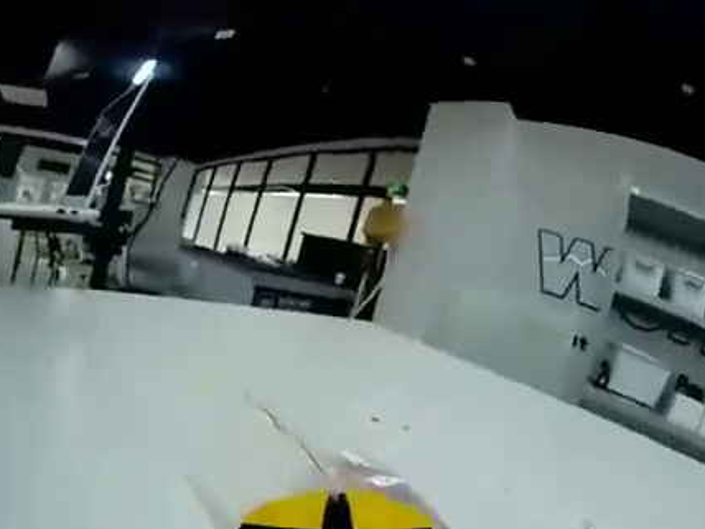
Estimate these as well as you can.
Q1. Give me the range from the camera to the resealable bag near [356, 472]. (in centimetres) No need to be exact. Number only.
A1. 22

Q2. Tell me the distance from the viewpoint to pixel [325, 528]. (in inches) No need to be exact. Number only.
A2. 3

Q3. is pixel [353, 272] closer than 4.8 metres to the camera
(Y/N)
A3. Y

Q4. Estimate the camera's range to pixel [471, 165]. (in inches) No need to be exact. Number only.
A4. 104

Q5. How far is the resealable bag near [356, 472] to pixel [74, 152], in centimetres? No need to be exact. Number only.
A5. 616

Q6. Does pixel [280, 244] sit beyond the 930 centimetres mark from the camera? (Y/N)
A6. N

